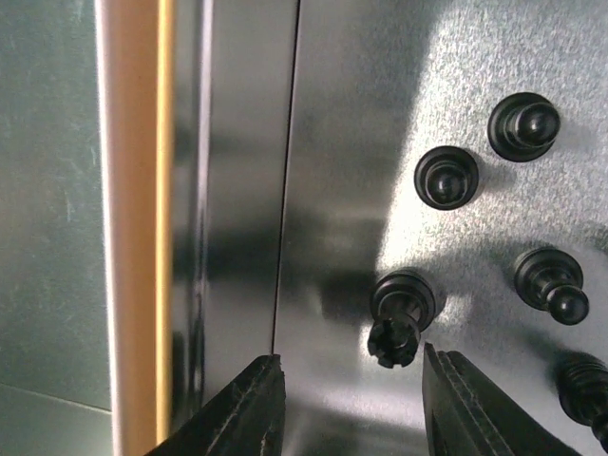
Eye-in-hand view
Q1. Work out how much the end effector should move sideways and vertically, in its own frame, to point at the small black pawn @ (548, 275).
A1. 4.3 cm to the right, 2.2 cm up

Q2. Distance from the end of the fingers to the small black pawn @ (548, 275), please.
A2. 5.0 cm

